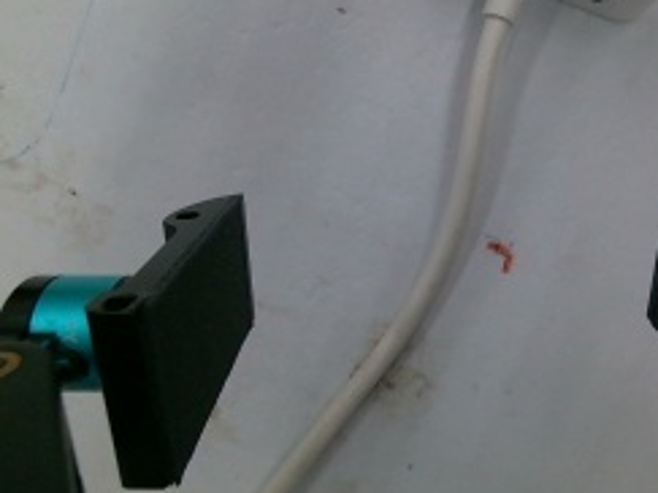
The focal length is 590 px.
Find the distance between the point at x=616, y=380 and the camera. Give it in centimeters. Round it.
18 centimeters
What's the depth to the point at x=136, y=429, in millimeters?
79 millimeters
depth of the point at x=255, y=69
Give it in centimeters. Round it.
19 centimeters
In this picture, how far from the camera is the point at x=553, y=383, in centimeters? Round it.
19 centimeters
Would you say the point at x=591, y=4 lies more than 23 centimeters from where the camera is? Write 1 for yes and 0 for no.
0
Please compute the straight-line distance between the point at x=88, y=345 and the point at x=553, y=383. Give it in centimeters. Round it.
15 centimeters
